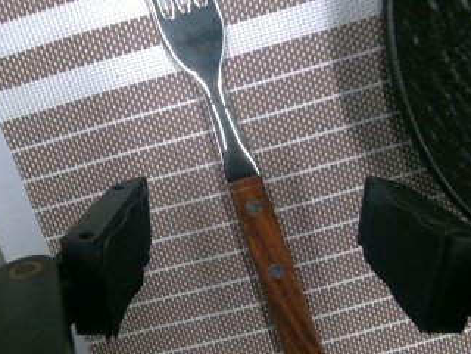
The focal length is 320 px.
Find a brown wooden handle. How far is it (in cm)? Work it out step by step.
Location: (290, 313)
Endpoints: (258, 274), (291, 262)
Span in pixels = sqrt((291 - 258)**2 + (274 - 262)**2) = 35 px
Real span ~ 1.4 cm
Distance = focal length * real span / span in pixels = 320 * 1.4 / 35 = 12.8 cm
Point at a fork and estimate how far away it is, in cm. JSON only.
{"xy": [189, 18], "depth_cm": 11.8}
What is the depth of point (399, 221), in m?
0.08
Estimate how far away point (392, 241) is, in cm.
8.1
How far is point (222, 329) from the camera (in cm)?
14.5
